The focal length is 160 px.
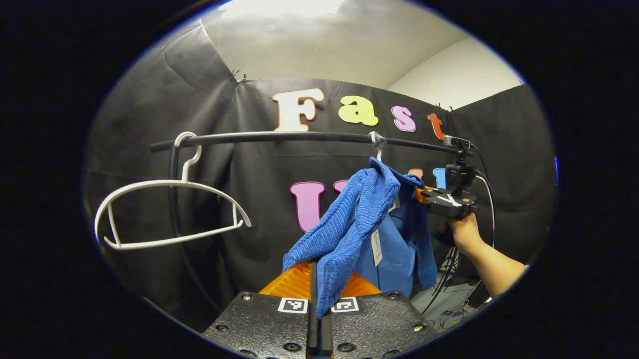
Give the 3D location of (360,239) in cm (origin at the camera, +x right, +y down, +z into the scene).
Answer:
(3.0, 4.8, 10.7)

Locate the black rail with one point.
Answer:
(279,137)

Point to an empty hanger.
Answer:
[169, 212]

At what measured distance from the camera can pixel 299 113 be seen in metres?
0.683

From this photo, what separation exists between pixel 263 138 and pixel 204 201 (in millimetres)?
410

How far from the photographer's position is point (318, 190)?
667 mm

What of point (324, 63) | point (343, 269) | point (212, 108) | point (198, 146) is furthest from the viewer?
point (324, 63)

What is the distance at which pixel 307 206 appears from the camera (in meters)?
0.652

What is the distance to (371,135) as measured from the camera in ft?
0.962

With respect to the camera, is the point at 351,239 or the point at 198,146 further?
the point at 198,146

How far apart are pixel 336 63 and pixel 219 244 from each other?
207.0cm

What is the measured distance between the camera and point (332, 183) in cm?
68.2

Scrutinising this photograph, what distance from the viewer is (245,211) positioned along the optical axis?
594 mm

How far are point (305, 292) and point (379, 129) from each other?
855mm

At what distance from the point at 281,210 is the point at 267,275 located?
34.5 cm

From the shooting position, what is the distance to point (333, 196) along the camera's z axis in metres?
0.678

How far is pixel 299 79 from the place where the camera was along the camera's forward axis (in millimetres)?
728

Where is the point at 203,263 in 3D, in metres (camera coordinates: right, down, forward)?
(-0.400, 0.318, 0.373)

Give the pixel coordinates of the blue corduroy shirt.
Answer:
(359,219)

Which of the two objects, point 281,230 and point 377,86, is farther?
point 377,86
